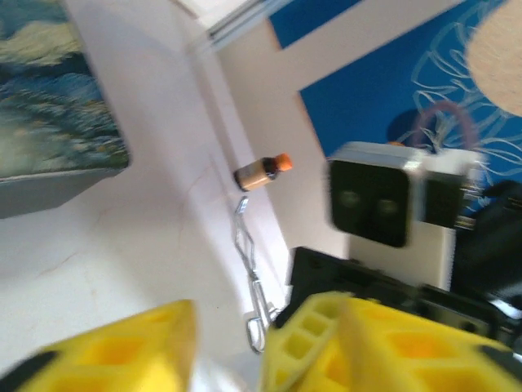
Input: What side-to-side motion aligns the claw with the painted box near [57, 98] (inches)? Answer in JSON. Count right as positive.
Output: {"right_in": -5.3}
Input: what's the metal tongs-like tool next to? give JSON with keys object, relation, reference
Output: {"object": "metal tongs-like tool", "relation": "next to", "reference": "small brown bottle with orange cap"}
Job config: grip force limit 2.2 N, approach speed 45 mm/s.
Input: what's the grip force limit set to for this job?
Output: The grip force limit is 2.2 N.
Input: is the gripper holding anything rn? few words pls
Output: nothing visible in its grasp
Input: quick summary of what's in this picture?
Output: A wrist-camera view with blurry yellow gripper fingers over a white surface, showing a small brown bottle with an orange cap, a metal tongs-like tool, a box with a painting-like print, and some black and white equipment by a blue patterned area.
